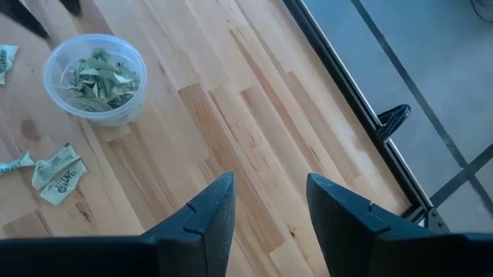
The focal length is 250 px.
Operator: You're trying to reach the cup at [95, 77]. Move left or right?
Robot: left
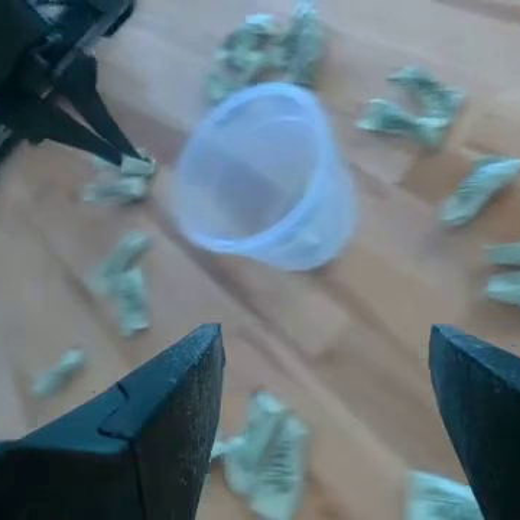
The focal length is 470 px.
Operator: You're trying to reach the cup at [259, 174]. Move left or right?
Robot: left
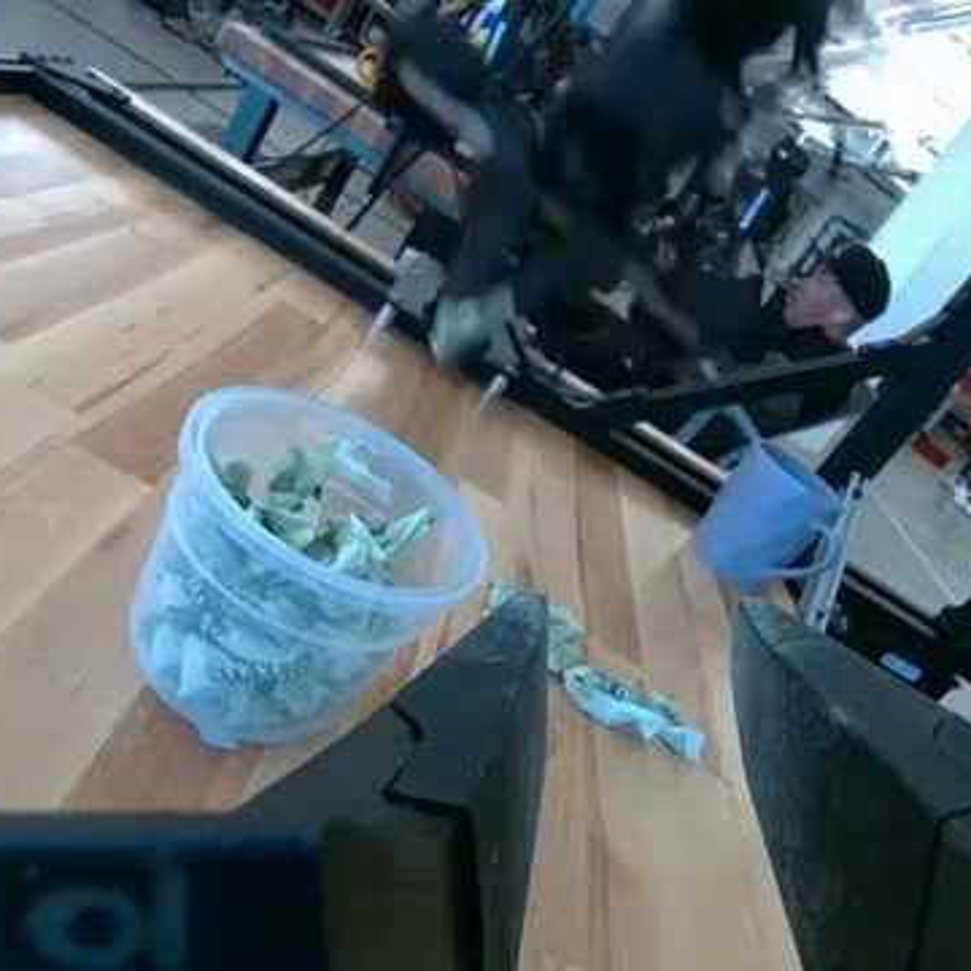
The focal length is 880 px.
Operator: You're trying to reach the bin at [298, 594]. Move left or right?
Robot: left
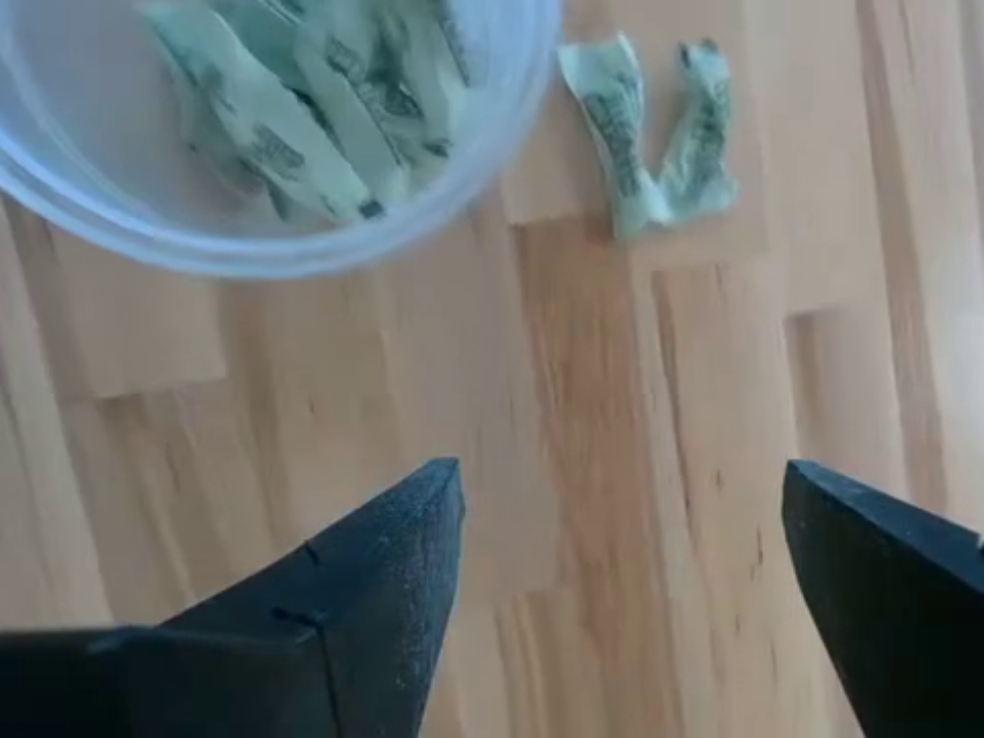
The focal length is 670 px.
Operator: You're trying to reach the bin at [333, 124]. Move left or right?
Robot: left
